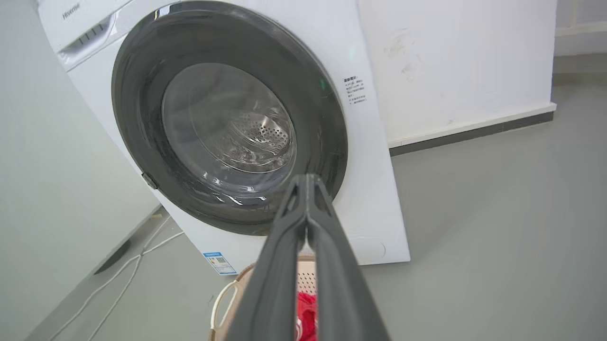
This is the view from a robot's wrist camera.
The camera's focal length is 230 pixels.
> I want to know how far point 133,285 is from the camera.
approximately 39.2 inches
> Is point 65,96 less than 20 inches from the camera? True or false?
false
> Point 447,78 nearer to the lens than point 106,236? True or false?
true
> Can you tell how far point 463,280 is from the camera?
approximately 21.8 inches
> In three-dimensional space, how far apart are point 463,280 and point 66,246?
approximately 57.4 inches
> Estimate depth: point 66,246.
approximately 38.0 inches
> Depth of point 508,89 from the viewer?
approximately 34.8 inches
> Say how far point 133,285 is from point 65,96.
approximately 36.7 inches
